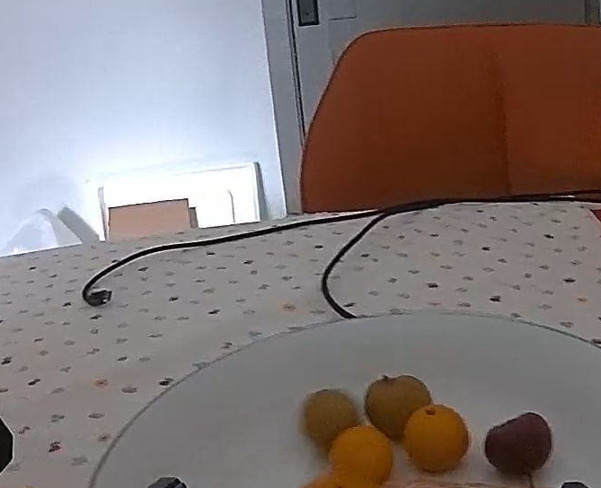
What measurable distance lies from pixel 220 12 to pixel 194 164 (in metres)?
0.432

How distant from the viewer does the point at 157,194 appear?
188.4 cm

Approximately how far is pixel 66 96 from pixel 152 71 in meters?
0.266

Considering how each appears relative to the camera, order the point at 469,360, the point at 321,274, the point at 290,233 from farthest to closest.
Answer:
the point at 290,233 > the point at 321,274 > the point at 469,360

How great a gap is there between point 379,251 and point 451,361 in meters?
0.222

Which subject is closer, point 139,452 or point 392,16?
point 139,452

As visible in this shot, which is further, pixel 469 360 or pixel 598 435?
pixel 469 360

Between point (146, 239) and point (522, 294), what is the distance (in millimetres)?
354

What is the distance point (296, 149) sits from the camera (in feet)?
5.967

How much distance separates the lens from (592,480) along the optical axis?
212 millimetres

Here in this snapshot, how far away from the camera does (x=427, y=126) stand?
0.776m

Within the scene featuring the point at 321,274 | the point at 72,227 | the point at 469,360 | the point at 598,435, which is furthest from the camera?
the point at 72,227

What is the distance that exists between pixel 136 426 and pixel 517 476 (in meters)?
0.146

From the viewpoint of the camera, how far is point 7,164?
1.896 meters

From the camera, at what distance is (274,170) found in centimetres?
186.1

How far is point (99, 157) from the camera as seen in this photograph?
187.5 cm

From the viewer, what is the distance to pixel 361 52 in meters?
0.790

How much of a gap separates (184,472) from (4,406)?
0.167 m

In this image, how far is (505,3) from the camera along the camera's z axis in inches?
65.14

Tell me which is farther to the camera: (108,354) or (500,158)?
(500,158)

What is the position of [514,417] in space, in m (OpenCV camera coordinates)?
(0.087, 0.070, 0.256)

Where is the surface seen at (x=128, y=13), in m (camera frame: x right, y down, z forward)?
(-0.481, -0.643, 1.740)

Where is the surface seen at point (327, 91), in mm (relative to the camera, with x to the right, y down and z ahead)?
(29, -179, 769)
